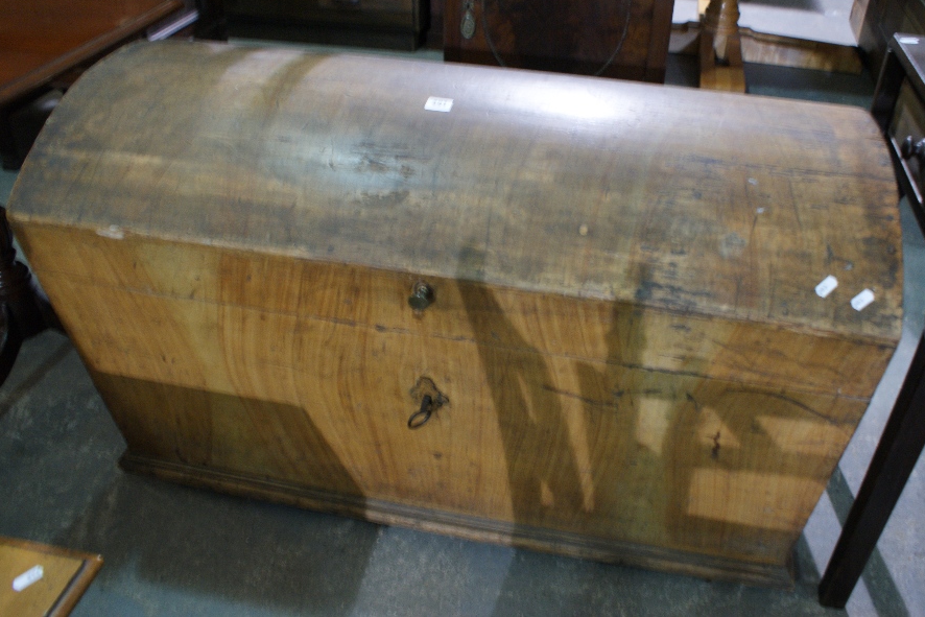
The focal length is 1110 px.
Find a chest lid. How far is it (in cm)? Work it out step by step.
Location: (485, 180)
Edges: (47, 129), (899, 230)
Apparent size = √((899 - 47)² + (230 - 129)²) = 858 px
True size ≈ 98.4 cm
Distance from the camera = focal length · true size / apparent size = 1110 · 98.4 / 858 = 127.3 cm
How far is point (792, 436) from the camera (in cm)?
125.6
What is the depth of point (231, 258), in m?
1.279
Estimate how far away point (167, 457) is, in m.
1.602
